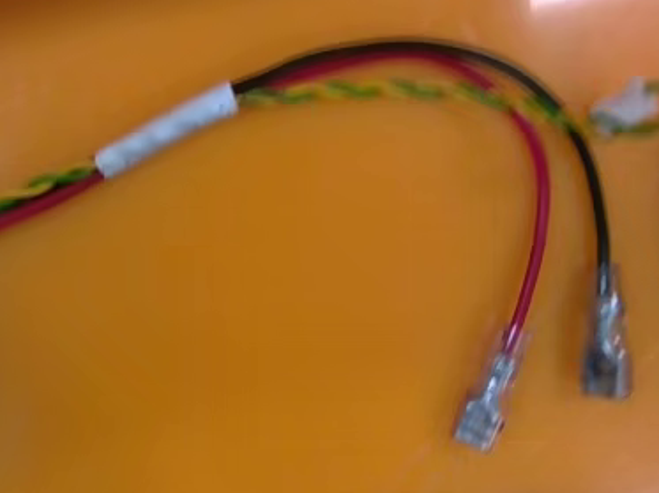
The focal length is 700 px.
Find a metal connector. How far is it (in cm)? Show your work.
Pixel: (606, 363)
Opposite edges: (606, 283), (606, 396)
Apparent span = 396 - 283 = 113 px
Actual span ≈ 1.9 cm
Depth = focal length · actual span / apparent span = 700 · 1.9 / 113 = 11.8 cm
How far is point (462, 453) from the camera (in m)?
0.12
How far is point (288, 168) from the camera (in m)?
0.11
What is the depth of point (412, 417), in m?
0.12
